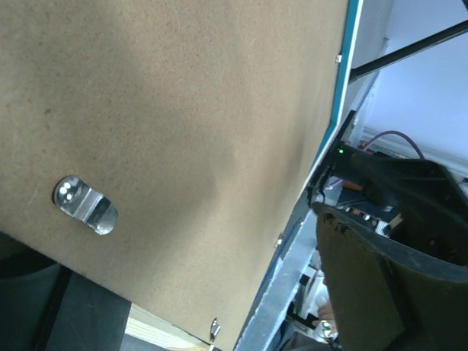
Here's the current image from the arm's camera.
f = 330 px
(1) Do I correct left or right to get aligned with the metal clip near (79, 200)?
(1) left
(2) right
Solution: (1) left
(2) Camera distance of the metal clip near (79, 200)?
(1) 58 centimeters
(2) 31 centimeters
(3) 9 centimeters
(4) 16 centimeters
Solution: (3) 9 centimeters
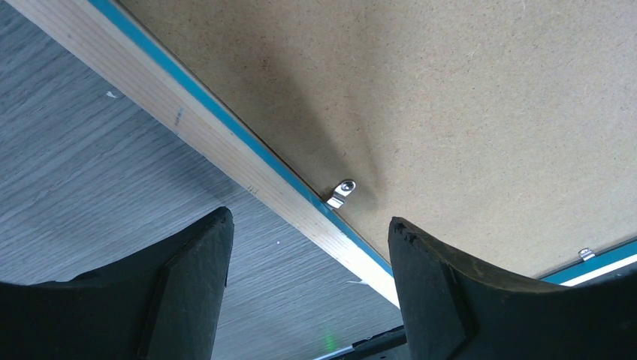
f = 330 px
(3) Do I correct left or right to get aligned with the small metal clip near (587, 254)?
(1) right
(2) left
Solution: (1) right
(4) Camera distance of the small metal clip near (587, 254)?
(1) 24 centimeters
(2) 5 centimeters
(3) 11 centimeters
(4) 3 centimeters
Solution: (1) 24 centimeters
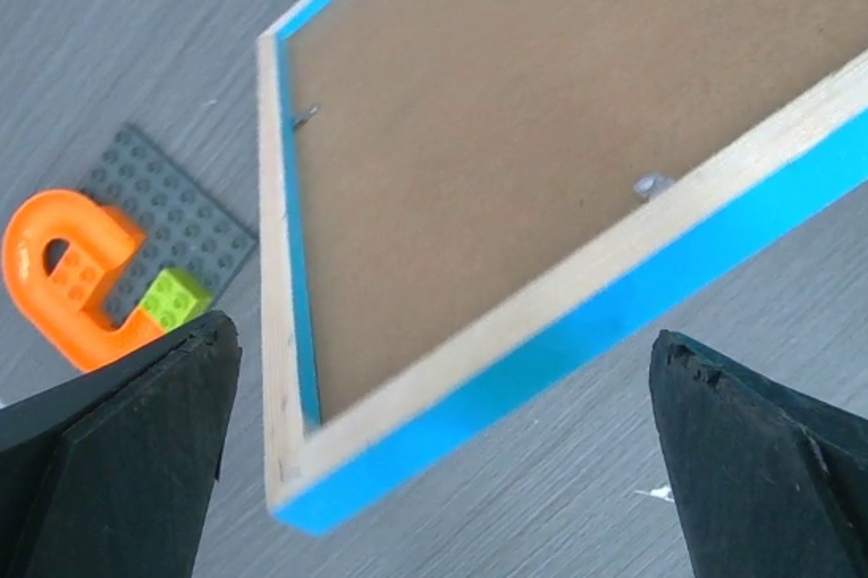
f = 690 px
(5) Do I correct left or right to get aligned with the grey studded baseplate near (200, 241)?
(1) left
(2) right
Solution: (1) left
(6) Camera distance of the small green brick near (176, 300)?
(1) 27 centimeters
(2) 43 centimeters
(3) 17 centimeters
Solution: (2) 43 centimeters
